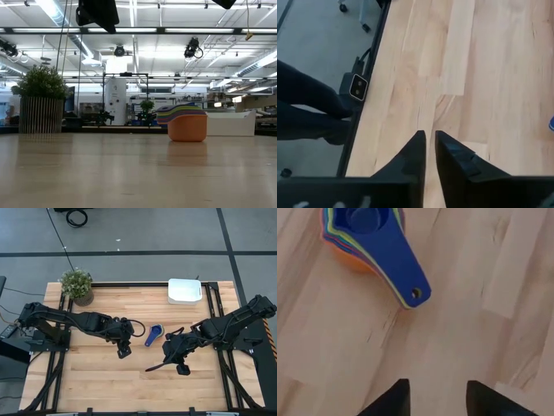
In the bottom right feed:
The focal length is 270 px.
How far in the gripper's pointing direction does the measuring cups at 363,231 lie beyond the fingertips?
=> 18.0 cm in the pointing direction.
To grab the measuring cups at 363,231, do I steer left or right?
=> Left for the measuring cups at 363,231.
